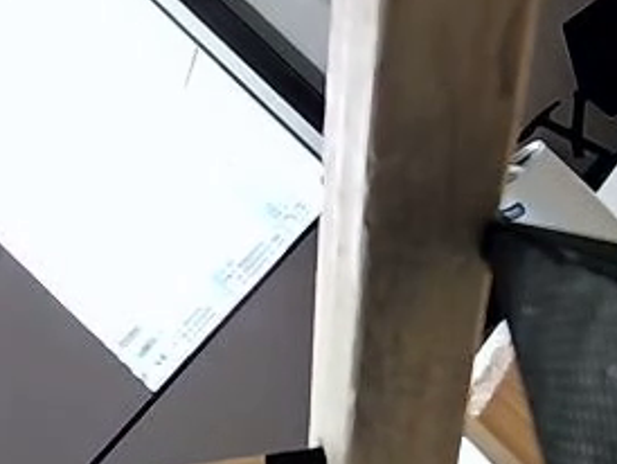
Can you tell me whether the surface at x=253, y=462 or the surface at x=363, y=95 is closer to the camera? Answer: The surface at x=363, y=95.
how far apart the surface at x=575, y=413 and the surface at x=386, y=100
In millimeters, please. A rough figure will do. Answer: 42 mm.
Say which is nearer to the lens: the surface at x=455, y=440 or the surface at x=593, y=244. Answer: The surface at x=593, y=244.
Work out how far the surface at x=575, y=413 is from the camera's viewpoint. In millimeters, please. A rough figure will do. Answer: 79 mm.
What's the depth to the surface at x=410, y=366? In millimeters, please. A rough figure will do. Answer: 109 mm.
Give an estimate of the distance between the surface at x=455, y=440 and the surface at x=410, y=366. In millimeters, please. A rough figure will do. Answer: 17 mm.
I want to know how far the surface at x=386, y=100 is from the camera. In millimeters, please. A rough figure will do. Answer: 90 mm.
